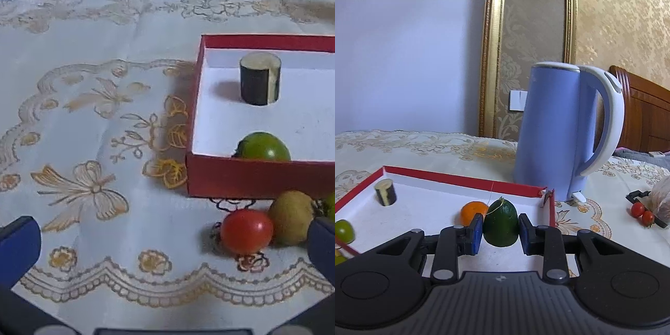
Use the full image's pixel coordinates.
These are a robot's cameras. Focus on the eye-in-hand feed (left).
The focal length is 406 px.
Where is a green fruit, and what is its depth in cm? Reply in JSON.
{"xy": [265, 147], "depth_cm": 24.3}
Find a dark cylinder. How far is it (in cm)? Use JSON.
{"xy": [260, 78], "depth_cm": 32.1}
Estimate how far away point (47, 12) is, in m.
0.586
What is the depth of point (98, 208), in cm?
24.5
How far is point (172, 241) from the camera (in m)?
0.224
